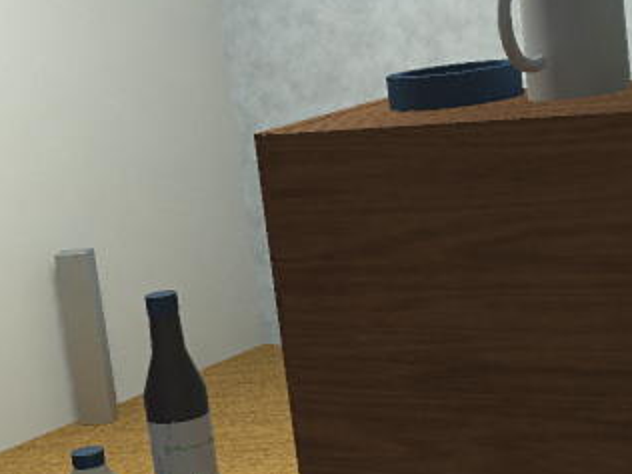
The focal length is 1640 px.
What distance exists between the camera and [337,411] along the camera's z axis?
116.7cm

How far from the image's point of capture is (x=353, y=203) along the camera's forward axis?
112.4cm

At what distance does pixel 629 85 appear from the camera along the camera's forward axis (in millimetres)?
1137

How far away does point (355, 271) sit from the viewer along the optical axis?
1134 millimetres

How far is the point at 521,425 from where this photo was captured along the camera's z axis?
3.575 ft
